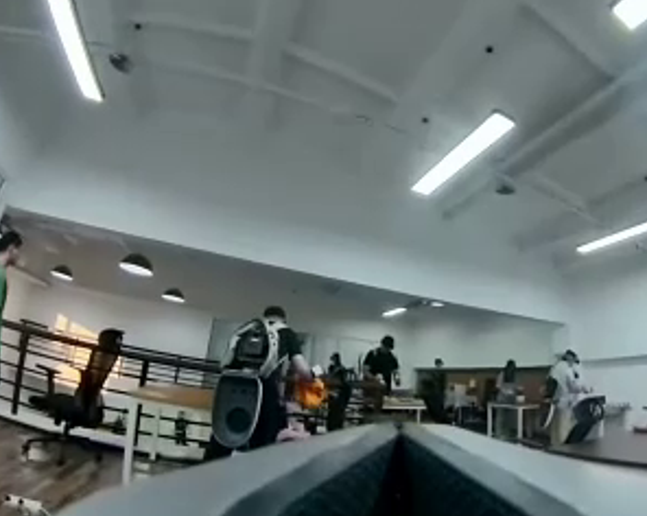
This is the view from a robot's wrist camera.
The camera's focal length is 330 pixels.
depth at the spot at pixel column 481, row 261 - 14.8 ft
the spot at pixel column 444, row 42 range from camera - 7.7 ft
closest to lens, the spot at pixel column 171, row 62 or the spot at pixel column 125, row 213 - The spot at pixel column 171, row 62
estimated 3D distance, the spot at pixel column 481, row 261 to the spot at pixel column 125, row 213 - 15.2 ft
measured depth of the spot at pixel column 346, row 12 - 7.9 ft
